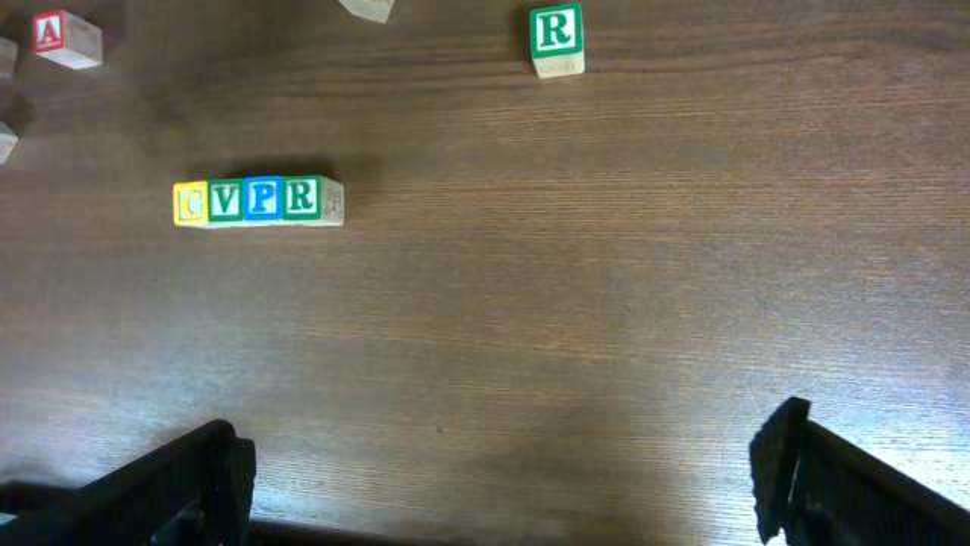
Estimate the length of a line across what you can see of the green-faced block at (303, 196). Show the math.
True size ≈ 3.0 cm
Edges: (303, 176), (303, 220)
Apparent size = 220 − 176 = 44 px
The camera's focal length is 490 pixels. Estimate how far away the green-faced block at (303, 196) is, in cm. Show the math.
Depth = focal length × true size ÷ apparent size = 490 × 3.0 ÷ 44 = 33.4 cm
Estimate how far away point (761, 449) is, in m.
0.092
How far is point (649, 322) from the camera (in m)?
0.307
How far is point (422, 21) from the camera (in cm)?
34.4
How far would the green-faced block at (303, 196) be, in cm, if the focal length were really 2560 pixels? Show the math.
Depth = focal length × true size ÷ apparent size = 2560 × 3.0 ÷ 44 = 174.5 cm
